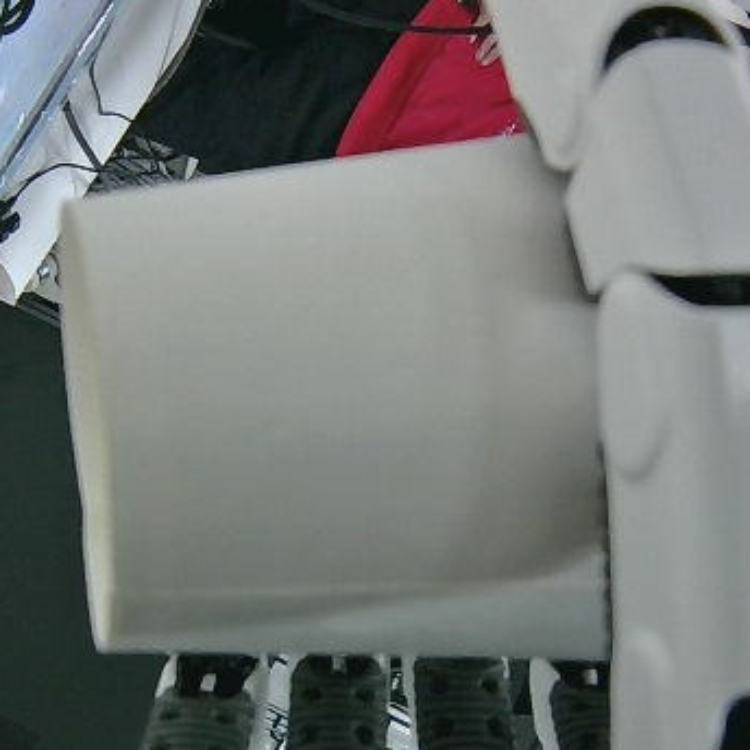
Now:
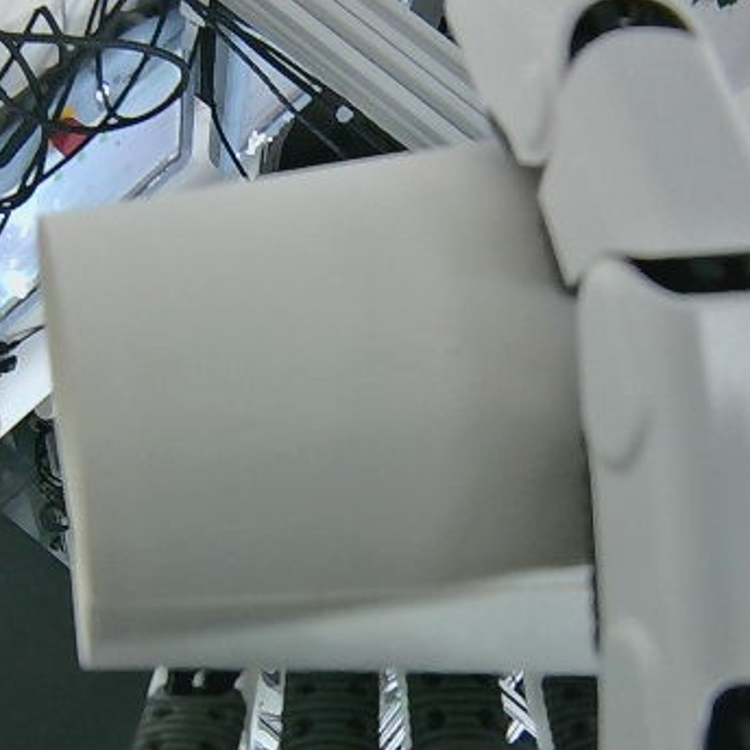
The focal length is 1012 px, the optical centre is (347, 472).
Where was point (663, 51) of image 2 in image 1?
moved
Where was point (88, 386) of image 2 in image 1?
moved
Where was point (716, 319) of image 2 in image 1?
moved
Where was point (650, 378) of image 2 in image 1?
moved
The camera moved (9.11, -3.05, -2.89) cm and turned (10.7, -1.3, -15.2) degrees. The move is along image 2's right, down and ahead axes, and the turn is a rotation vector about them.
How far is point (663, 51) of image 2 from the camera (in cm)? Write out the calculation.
In image 1: it moved, so can't triangulate
Depth by eye ≈ 8.4 cm
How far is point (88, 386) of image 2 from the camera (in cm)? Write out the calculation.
In image 1: it moved, so can't triangulate
Depth by eye ≈ 10.2 cm
